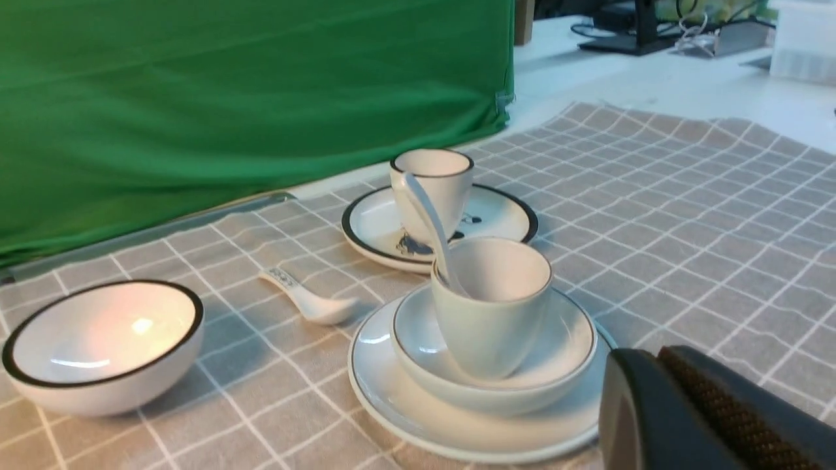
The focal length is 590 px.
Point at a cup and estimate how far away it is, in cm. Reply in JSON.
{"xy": [488, 320], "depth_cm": 34.0}
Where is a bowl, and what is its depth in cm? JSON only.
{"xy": [100, 351], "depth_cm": 39.5}
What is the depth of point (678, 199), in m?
0.667
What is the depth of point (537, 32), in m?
1.669
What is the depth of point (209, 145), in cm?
63.1
